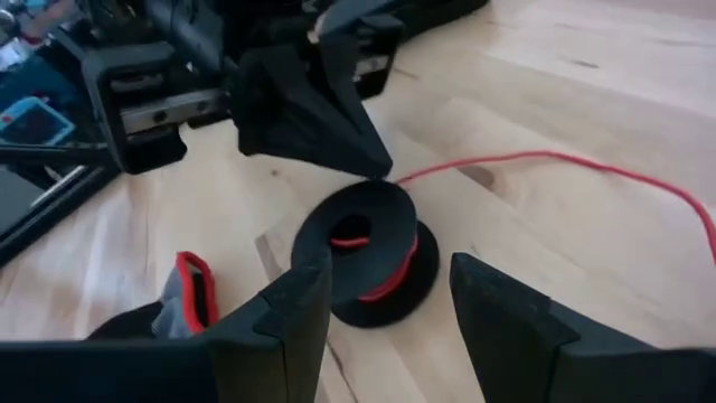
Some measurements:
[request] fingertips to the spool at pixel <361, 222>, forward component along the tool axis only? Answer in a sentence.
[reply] Depth-wise, along the approach, the spool at pixel <361, 222> lies in front of the fingers by 66 millimetres.
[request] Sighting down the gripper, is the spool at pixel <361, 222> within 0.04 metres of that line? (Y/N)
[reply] Y
